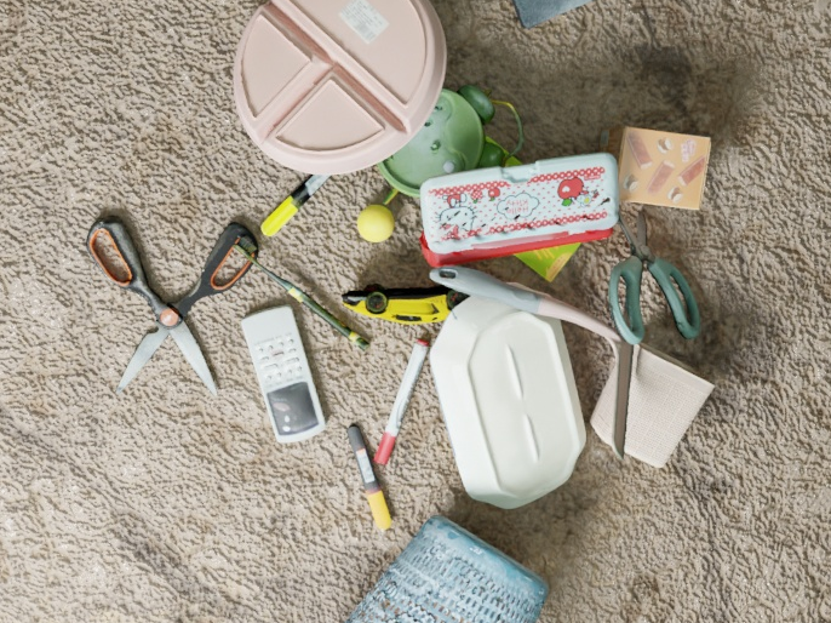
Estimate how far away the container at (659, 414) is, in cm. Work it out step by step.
Edge pixels: (677, 364), (623, 454)
Real size ≈ 11.6 cm
Size in pixels = √((677 − 623)² + (454 − 364)²) = 105 px
Focal length ≈ 1110 px
Distance = focal length × real size / size in pixels = 1110 × 11.6 / 105 = 122.6 cm
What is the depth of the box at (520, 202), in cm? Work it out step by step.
Edge pixels: (421, 222), (618, 190)
Real size ≈ 20.6 cm
Size in pixels = √((618 − 421)² + (222 − 190)²) = 200 px
Distance = focal length × real size / size in pixels = 1110 × 20.6 / 200 = 114.3 cm
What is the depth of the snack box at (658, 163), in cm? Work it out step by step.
Edge pixels: (606, 145), (711, 145)
Real size ≈ 11.2 cm
Size in pixels = 711 − 606 = 105 px
Distance = focal length × real size / size in pixels = 1110 × 11.2 / 105 = 118.4 cm
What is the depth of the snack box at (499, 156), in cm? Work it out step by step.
Edge pixels: (484, 141), (568, 261)
Real size ≈ 16.1 cm
Size in pixels = √((568 − 484)² + (261 − 141)²) = 146 px
Distance = focal length × real size / size in pixels = 1110 × 16.1 / 146 = 122.4 cm
